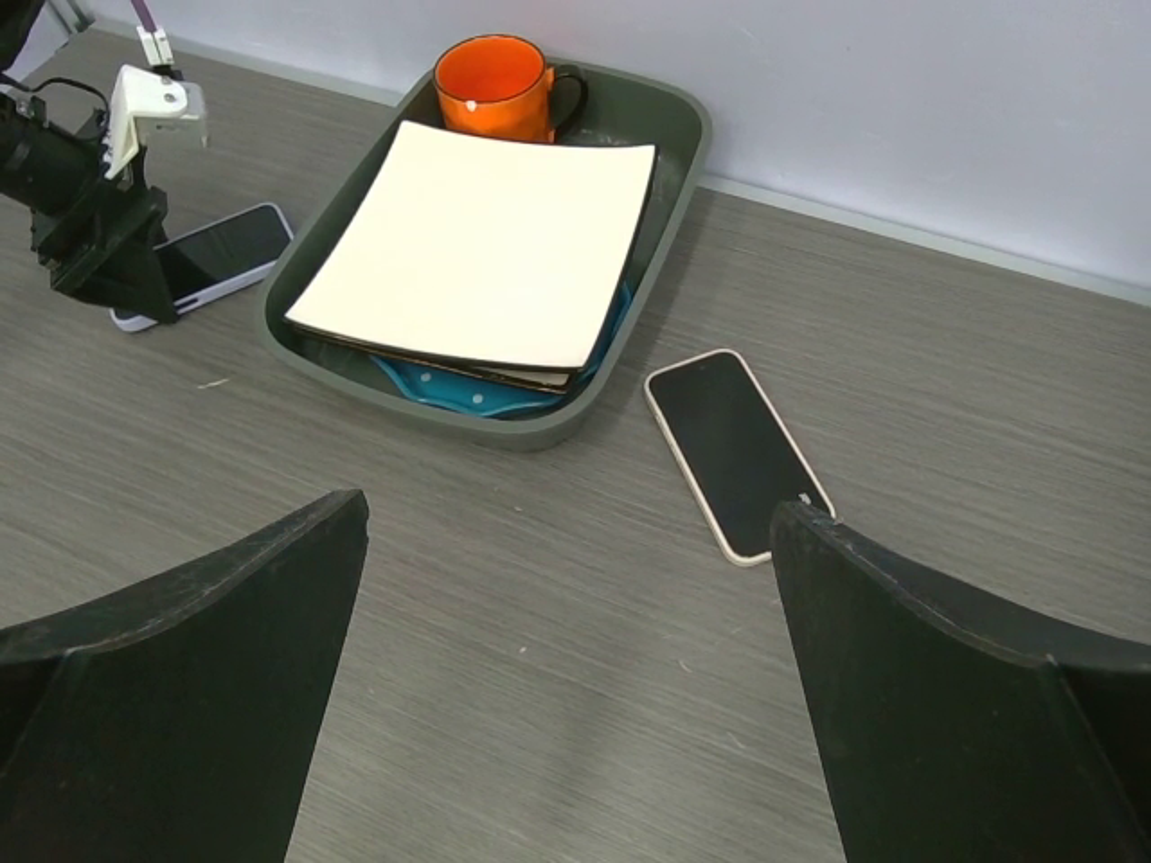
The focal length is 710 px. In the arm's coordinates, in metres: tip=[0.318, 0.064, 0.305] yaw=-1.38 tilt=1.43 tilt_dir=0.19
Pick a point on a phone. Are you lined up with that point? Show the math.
Phone: pixel (741, 459)
Where the gripper would land, going straight down: (588, 733)
Error right in the image ≈ 0.101 m
Error up in the image ≈ 0.165 m
Image right, in the arm's axes = (cos(yaw), sin(yaw)) = (cos(-1.38), sin(-1.38)) = (0.190, -0.982)
Image up, in the arm's axes = (-sin(yaw), cos(yaw)) = (0.982, 0.190)
Move = error right · image right + error up · image up = 0.101 · (0.190, -0.982) + 0.165 · (0.982, 0.190) = (0.181, -0.068) m
Goal = tip + move = (0.318, 0.064) + (0.181, -0.068) = (0.499, -0.004) m
Distance to move = √(0.181² + (-0.068)²) = 0.193 m
Lined up (within 0.02 m)? 0.193 ≥ 0.02, so no
